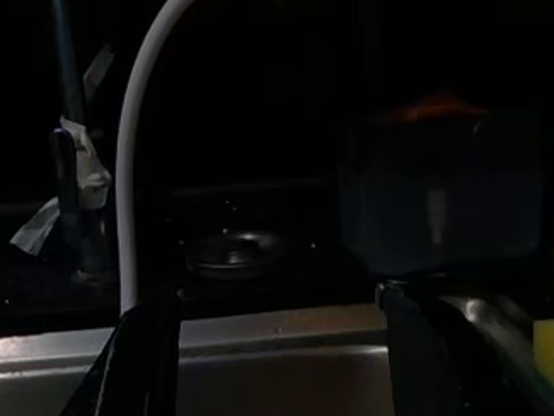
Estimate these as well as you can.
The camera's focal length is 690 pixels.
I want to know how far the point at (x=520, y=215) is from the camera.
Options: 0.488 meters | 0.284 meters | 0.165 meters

0.488 meters

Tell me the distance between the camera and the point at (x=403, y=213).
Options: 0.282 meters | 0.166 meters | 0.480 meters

0.480 meters

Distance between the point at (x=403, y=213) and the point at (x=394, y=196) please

0.014 meters

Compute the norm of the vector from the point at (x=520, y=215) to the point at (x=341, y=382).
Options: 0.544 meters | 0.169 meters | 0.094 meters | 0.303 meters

0.169 meters

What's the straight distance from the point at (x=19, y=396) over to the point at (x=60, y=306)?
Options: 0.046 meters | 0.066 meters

0.066 meters

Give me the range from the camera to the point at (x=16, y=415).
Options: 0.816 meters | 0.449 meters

0.449 meters

